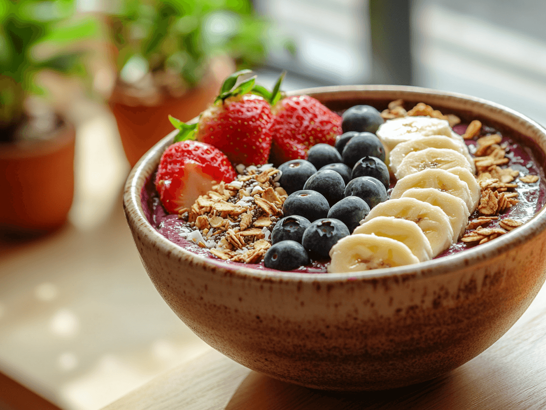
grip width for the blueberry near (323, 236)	15 millimetres
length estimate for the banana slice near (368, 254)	27 millimetres
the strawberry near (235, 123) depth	382 millimetres
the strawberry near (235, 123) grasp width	37 millimetres
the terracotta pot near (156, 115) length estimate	97 millimetres
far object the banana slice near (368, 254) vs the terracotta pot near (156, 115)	the terracotta pot
